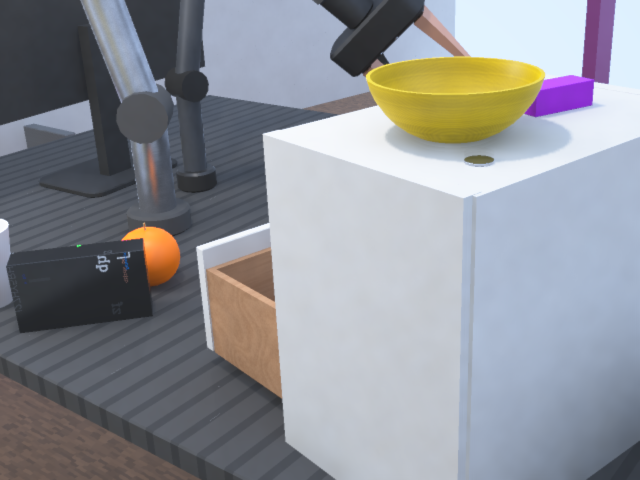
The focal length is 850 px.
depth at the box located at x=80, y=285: 102.4cm.
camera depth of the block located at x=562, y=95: 70.7cm.
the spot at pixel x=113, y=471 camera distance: 215.1cm.
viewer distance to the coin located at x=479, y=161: 59.3cm.
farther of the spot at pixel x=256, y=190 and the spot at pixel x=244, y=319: The spot at pixel x=256, y=190.
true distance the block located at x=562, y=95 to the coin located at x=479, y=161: 15.9cm.
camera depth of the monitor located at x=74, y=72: 148.1cm.
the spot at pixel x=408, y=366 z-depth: 62.5cm.
